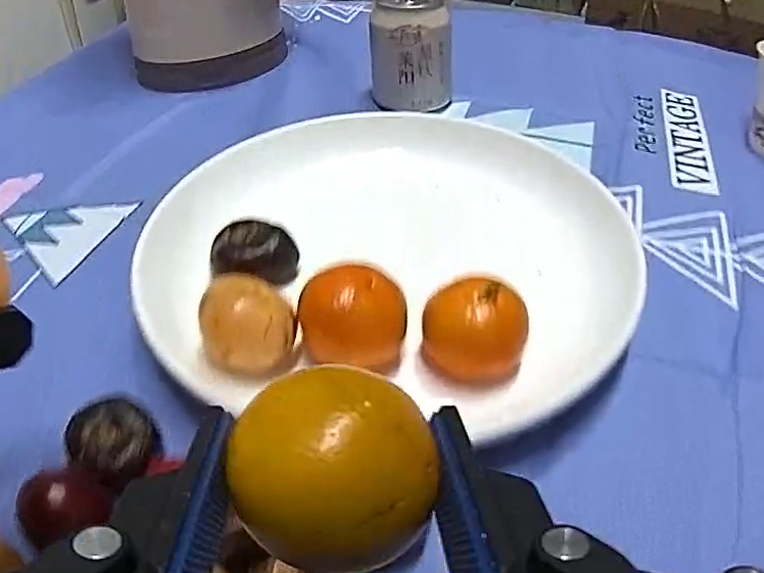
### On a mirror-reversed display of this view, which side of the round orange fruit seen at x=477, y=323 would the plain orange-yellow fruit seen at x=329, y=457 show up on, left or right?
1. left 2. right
2

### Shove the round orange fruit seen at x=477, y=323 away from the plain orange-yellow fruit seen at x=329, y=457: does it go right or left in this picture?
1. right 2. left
1

